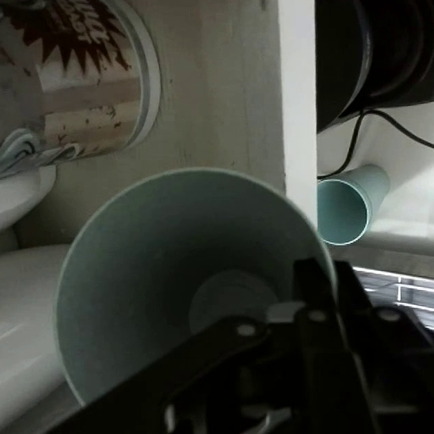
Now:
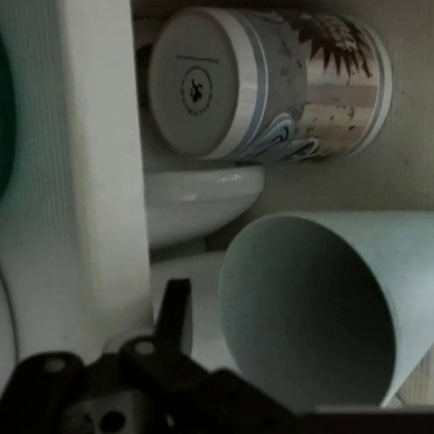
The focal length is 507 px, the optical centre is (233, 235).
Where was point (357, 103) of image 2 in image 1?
[117, 100]
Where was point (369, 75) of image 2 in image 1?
[127, 67]
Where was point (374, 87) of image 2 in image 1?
[136, 79]
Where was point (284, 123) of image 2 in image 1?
[23, 138]
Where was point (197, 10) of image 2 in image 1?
out of view
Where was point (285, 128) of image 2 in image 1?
[26, 142]
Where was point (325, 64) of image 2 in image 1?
[64, 65]
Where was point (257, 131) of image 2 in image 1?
out of view
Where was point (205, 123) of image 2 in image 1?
out of view
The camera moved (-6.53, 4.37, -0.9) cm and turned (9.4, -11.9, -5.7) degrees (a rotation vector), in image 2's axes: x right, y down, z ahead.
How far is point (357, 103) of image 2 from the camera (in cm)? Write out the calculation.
Same point in image 1: (117, 100)
Lens distortion: small
Without the rotation = (117, 100) rotated by (-9.4, 11.9, 5.7) degrees = (235, 183)
Disparity in x = 235 - 357 = -122 px
Pixels from centre = 235 - 233 = 2 px
Depth = (focal length × move right - pixels from centre × move ahead) / disparity = (507 × (-6.53) - 2 × (-0.9)) / (-122) = (-3310.71 - (-1.8)) / (-122) = -3308.91 / (-122) = 27.1 cm
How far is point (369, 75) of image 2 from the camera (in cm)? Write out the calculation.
Same point in image 1: (127, 67)
Lens distortion: small
Without the rotation = (127, 67) rotated by (-9.4, 11.9, 5.7) degrees = (248, 154)
Disparity in x = 248 - 369 = -121 px
Pixels from centre = 248 - 233 = 15 px
Depth = (focal length × move right - pixels from centre × move ahead) / disparity = (507 × (-6.53) - 15 × (-0.9)) / (-121) = (-3310.71 - (-13.5)) / (-121) = -3297.21 / (-121) = 27.2 cm
